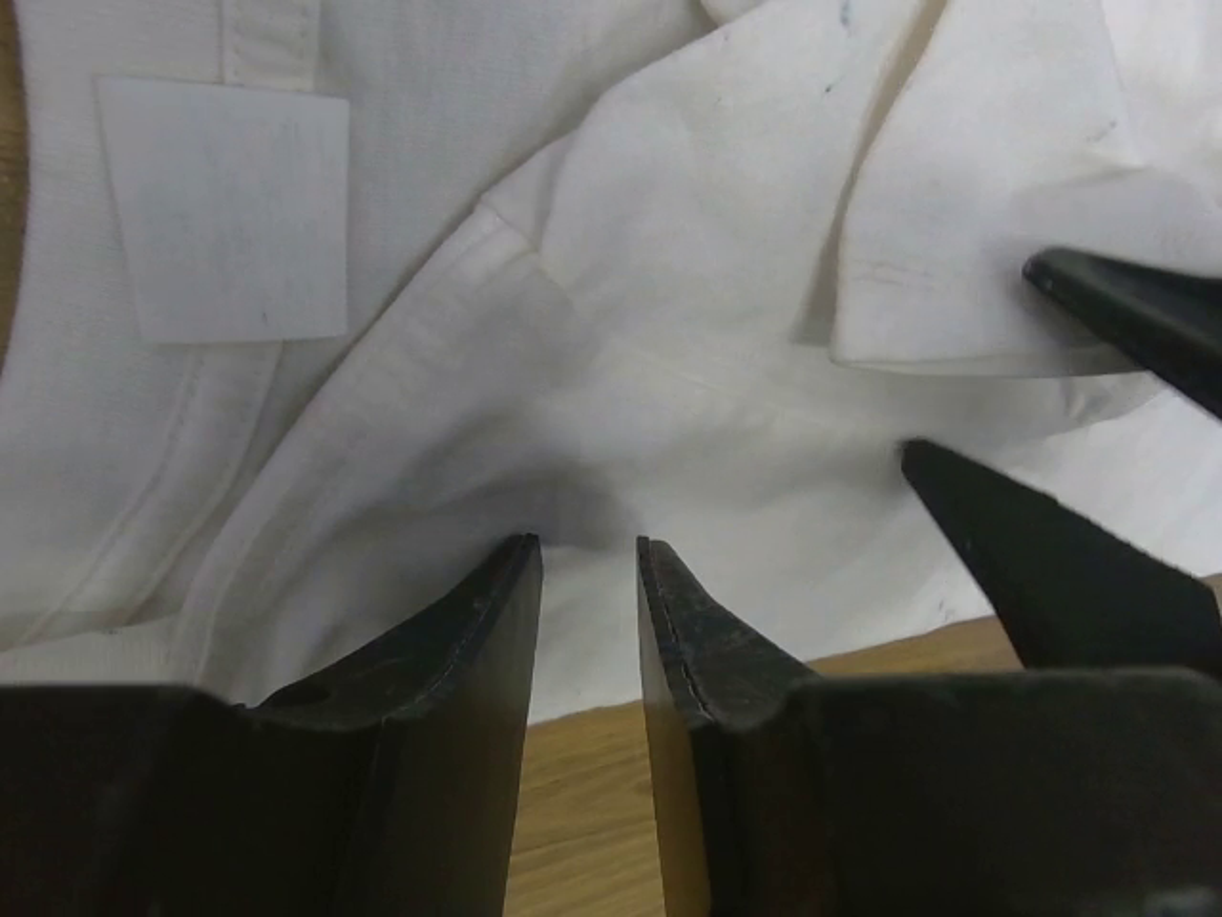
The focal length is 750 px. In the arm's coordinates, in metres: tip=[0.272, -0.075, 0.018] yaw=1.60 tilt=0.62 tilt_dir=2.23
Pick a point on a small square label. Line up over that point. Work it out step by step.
Small square label: pixel (226, 176)
Where the gripper would land: (577, 539)
Error right in the picture ≈ -0.047 m
Error up in the picture ≈ 0.075 m
Picture right, in the arm's axes = (cos(yaw), sin(yaw)) = (cos(1.60), sin(1.60)) = (-0.029, 1.000)
Picture up, in the arm's axes = (-sin(yaw), cos(yaw)) = (-1.000, -0.029)
Move = error right · picture right + error up · picture up = -0.047 · (-0.029, 1.000) + 0.075 · (-1.000, -0.029) = (-0.074, -0.049) m
Goal = tip + move = (0.272, -0.075) + (-0.074, -0.049) = (0.198, -0.124) m
Distance to move = √((-0.074)² + (-0.049)²) = 0.089 m
Lined up before moving (within 0.02 m)? 0.089 ≥ 0.02, so no
